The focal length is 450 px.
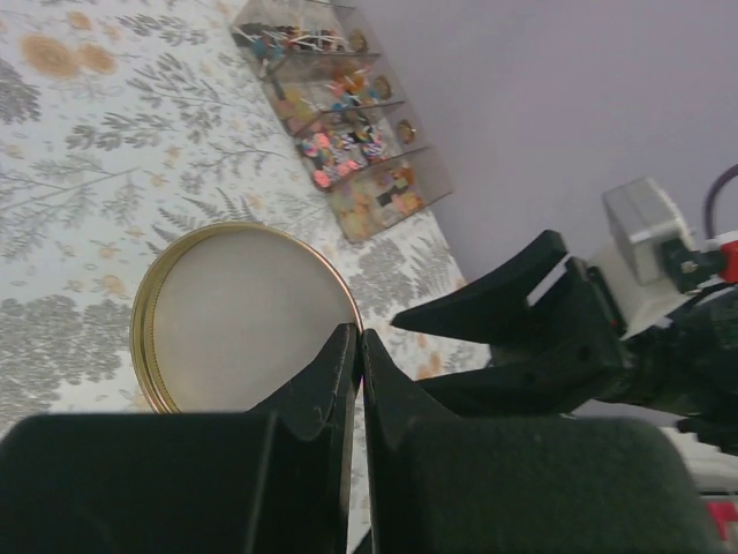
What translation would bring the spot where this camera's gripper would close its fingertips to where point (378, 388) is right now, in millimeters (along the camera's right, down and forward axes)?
(5, 4, -58)

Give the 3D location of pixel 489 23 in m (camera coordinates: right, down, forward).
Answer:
(0.199, -0.395, 0.689)

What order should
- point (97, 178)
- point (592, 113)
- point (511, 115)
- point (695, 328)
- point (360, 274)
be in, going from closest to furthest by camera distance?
point (695, 328)
point (97, 178)
point (360, 274)
point (592, 113)
point (511, 115)

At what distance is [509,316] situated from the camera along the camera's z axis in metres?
0.304

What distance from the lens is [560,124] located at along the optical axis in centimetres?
68.1

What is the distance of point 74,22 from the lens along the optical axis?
40.3cm

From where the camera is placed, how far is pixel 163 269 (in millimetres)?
155

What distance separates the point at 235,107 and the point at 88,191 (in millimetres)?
213

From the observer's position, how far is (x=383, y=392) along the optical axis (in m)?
0.089

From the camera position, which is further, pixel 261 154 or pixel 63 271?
pixel 261 154

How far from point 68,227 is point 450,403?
0.308m

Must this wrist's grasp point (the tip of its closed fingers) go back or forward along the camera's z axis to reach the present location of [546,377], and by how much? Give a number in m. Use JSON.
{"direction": "forward", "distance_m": 0.085}

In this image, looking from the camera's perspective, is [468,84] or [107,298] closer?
[107,298]

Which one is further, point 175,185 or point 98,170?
point 175,185

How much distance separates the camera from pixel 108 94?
1.329 feet

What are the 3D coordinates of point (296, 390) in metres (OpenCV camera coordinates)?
(-0.013, 0.022, 0.090)

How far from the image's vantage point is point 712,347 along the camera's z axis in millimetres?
250

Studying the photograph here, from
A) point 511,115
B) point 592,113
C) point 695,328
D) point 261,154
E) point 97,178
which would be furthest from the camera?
point 511,115

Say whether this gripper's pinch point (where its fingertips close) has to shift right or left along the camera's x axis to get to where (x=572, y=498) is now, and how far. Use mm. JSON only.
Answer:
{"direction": "right", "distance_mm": 16}

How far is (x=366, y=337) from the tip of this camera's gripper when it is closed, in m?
0.021

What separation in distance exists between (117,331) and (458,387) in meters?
0.258

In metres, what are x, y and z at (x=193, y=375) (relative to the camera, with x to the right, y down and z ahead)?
(-0.059, 0.033, 0.159)

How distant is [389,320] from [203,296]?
1.488 ft

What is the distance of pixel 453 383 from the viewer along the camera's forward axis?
259mm

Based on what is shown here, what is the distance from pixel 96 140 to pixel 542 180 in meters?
0.618

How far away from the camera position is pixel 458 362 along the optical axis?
2.261 feet

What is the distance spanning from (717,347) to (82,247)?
0.428 m
